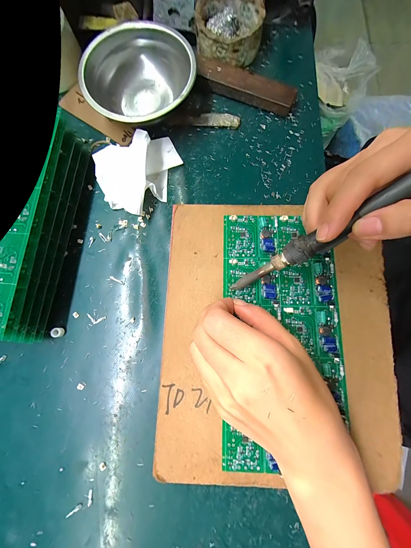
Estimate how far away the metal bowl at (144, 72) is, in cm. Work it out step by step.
Edge pixels: (77, 72), (196, 72)
Physical size ~ 14.2 cm
Size in pixels = 196 - 77 = 119 px
Focal length ~ 220 px
Depth = focal length * physical size / size in pixels = 220 * 14.2 / 119 = 26.3 cm
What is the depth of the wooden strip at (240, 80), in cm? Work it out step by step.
Edge pixels: (197, 68), (294, 104)
Physical size ~ 13.0 cm
Size in pixels = sqrt((294 - 197)**2 + (104 - 68)**2) = 103 px
Depth = focal length * physical size / size in pixels = 220 * 13.0 / 103 = 27.8 cm
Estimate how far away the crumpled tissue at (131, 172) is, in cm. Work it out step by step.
Edge pixels: (104, 200), (181, 158)
Physical size ~ 9.9 cm
Size in pixels = sqrt((181 - 104)**2 + (200 - 158)**2) = 88 px
Depth = focal length * physical size / size in pixels = 220 * 9.9 / 88 = 24.8 cm
